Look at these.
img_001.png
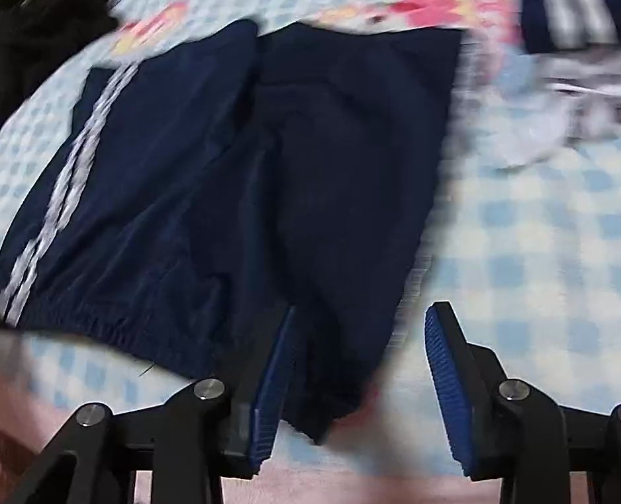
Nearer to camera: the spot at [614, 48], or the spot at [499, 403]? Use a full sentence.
Checking the spot at [614, 48] against the spot at [499, 403], the one with less depth is the spot at [499, 403].
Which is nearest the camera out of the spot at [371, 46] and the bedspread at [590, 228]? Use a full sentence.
Comparing how far the spot at [371, 46] and the bedspread at [590, 228] are from the camera, the nearer is the bedspread at [590, 228].
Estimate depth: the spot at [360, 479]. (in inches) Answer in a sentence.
The distance between the camera and the spot at [360, 479] comes out to 5.5 in.
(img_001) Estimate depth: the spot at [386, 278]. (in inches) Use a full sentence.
The camera is separated from the spot at [386, 278] by 6.7 in.
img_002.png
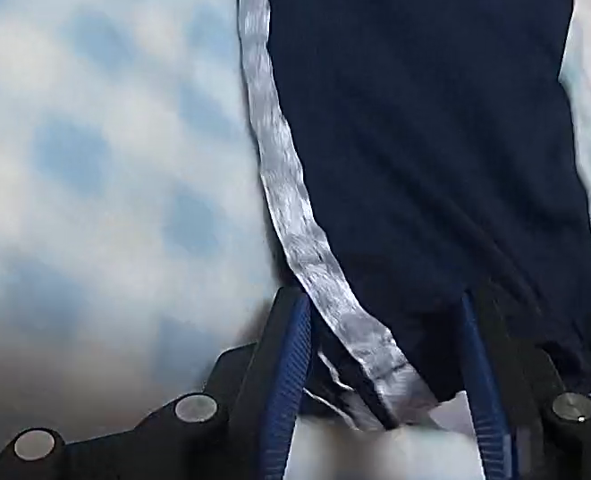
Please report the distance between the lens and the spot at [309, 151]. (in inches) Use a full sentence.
The range from the camera to the spot at [309, 151] is 5.4 in.
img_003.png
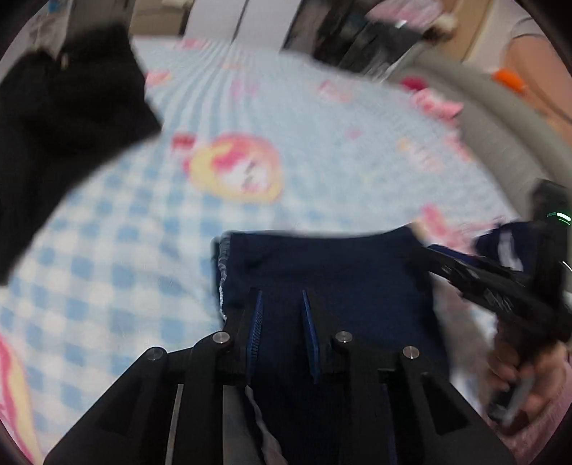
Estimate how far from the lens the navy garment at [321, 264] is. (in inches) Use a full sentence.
From the lens, the navy garment at [321, 264] is about 6.4 in away.
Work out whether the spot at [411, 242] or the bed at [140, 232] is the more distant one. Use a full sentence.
Of the pair the spot at [411, 242] and the bed at [140, 232], the one farther out is the spot at [411, 242].
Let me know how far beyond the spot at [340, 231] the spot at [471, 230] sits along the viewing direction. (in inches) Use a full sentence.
The extra depth of the spot at [471, 230] over the spot at [340, 231] is 5.5 in.
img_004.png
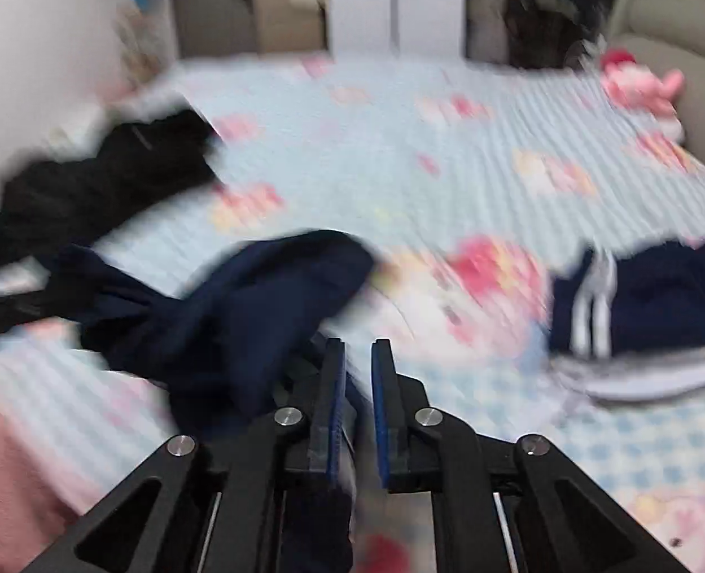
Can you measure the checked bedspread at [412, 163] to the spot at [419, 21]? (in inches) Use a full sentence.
In the real scene, the checked bedspread at [412, 163] and the spot at [419, 21] are separated by 59.5 in, point to point.
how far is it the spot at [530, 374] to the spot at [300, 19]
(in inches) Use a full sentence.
Between the spot at [530, 374] and the spot at [300, 19], the distance is 85.8 in.
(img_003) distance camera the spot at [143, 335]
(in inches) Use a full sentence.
Measured from the camera, the spot at [143, 335] is 3.6 in away.
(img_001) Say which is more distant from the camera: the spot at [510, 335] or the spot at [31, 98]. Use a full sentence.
Checking the spot at [510, 335] against the spot at [31, 98], the farther from the camera turns out to be the spot at [31, 98].
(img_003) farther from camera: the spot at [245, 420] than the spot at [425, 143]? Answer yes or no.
No.
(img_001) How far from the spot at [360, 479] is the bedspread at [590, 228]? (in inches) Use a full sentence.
The Euclidean distance from the bedspread at [590, 228] to the spot at [360, 479] measures 5.7 in.
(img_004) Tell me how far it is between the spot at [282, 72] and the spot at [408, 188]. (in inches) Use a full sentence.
The Euclidean distance from the spot at [282, 72] to the spot at [408, 188] measures 35.9 in.
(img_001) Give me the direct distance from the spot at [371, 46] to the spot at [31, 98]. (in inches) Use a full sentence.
A straight line from the spot at [371, 46] to the spot at [31, 98] would be 16.5 in long.
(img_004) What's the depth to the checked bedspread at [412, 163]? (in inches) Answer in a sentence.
The distance between the camera and the checked bedspread at [412, 163] comes out to 21.3 in.
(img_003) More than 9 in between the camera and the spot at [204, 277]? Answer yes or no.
No.
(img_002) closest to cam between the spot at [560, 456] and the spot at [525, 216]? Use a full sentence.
Comparing the spot at [560, 456] with the spot at [525, 216], the nearer to the camera is the spot at [560, 456].
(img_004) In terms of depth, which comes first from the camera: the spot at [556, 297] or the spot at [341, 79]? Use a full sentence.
The spot at [556, 297] and the spot at [341, 79] differ in depth, and the closer of them is the spot at [556, 297].
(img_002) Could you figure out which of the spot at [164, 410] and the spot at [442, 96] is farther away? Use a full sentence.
Between the spot at [164, 410] and the spot at [442, 96], the greater distance from the camera belongs to the spot at [442, 96].
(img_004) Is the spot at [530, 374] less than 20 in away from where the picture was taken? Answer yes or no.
Yes.
